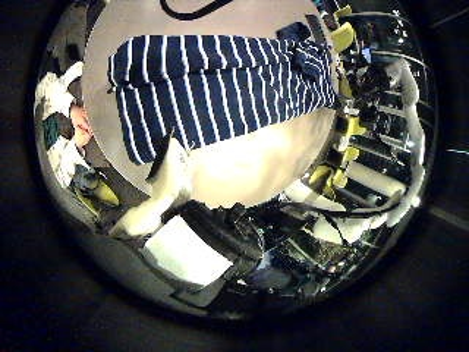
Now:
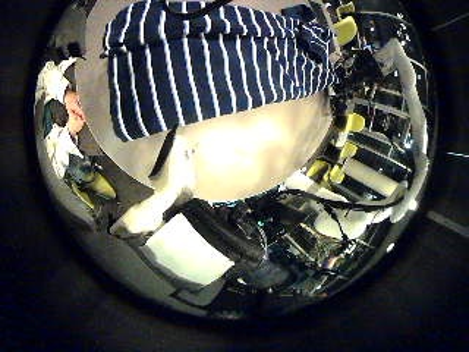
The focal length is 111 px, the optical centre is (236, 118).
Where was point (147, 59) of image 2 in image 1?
[153, 95]
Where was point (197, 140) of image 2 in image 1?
[200, 161]
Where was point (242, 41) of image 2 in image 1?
[238, 72]
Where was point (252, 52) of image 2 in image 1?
[248, 81]
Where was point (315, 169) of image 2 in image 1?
[318, 174]
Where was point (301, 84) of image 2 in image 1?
[295, 105]
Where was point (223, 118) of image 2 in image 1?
[223, 142]
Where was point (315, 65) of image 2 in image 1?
[309, 86]
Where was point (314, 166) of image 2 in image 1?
[317, 171]
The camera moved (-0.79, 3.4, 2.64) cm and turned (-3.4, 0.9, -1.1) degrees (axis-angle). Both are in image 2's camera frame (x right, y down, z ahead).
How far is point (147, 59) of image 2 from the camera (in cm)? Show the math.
Same point in image 1: (153, 95)
Lens distortion: too large to triangulate
Estimated depth ≈ 11.3 cm
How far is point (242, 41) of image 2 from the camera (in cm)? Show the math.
Same point in image 1: (238, 72)
Lens distortion: too large to triangulate
Estimated depth ≈ 16.6 cm
